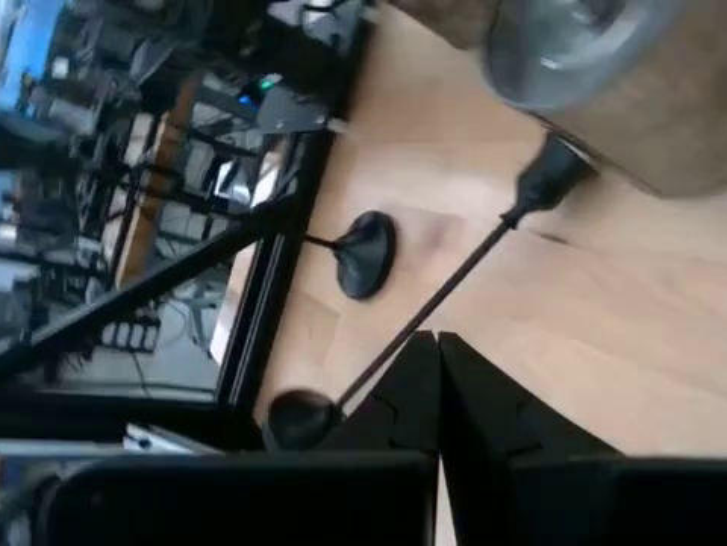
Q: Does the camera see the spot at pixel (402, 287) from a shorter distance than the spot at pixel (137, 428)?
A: yes
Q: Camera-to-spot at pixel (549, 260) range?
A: 23.7cm
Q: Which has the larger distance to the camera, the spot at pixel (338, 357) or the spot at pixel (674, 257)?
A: the spot at pixel (338, 357)
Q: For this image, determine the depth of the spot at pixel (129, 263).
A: 155.6cm
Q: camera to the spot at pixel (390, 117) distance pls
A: 39.6cm
